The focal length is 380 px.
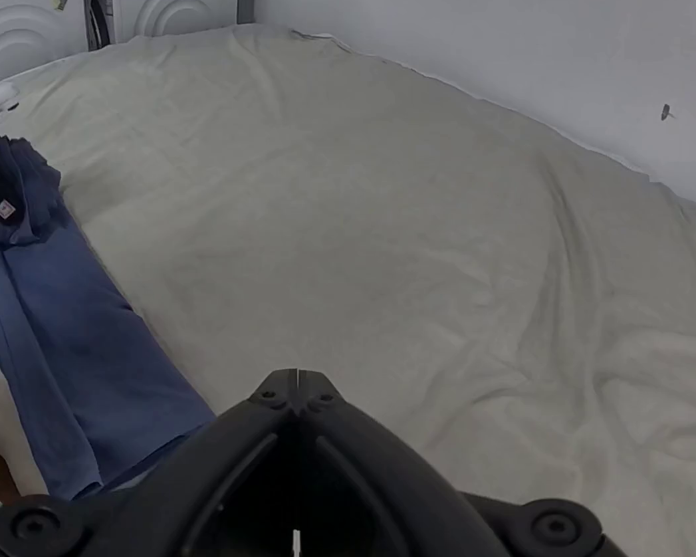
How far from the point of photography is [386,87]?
0.81 meters

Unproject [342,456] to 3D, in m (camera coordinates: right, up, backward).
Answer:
(0.000, -0.037, -0.073)

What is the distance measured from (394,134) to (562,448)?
535mm

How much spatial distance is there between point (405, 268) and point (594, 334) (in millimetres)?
234

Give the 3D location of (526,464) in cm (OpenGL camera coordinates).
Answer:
(14.8, -15.7, -27.2)

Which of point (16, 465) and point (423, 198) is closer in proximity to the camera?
point (16, 465)

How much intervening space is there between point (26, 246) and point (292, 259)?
29.0 cm

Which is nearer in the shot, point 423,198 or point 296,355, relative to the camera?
point 296,355

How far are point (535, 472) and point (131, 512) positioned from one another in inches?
12.36

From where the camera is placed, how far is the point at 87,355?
0.828 ft

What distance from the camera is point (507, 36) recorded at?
0.85 metres

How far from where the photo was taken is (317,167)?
512 millimetres

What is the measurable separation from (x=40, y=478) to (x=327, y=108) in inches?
27.24

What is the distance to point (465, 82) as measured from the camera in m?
1.01

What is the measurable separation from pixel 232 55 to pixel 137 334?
0.85m

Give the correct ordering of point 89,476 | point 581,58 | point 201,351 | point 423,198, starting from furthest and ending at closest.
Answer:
point 581,58 > point 423,198 > point 201,351 > point 89,476

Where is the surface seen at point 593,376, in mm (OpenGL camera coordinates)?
(252, -110, -335)

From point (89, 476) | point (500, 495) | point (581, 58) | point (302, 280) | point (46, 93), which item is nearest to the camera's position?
point (89, 476)

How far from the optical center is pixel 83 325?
0.27 meters

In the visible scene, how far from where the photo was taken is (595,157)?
2.469 ft

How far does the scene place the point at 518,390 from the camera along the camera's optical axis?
1.051 feet

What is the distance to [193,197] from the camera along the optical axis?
1.402 feet

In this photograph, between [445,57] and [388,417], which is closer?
[388,417]
